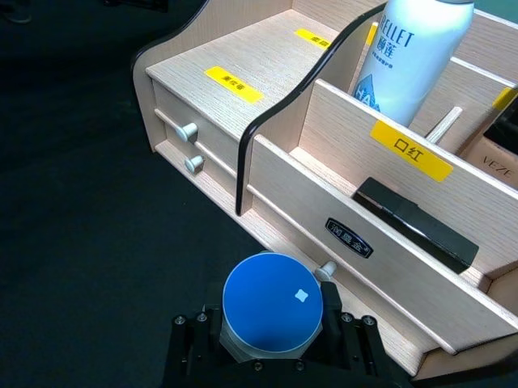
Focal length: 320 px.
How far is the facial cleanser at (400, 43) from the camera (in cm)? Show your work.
Real span ≈ 4.2 cm
Endpoints: (376, 32), (445, 66)
Span in the image = √((445 − 376)² + (66 − 32)²) = 77 px
Depth = focal length × real span / span in the image = 320 × 4.2 / 77 = 17.5 cm
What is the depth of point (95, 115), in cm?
31.9
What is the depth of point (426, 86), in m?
0.183
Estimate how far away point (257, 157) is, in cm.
19.9
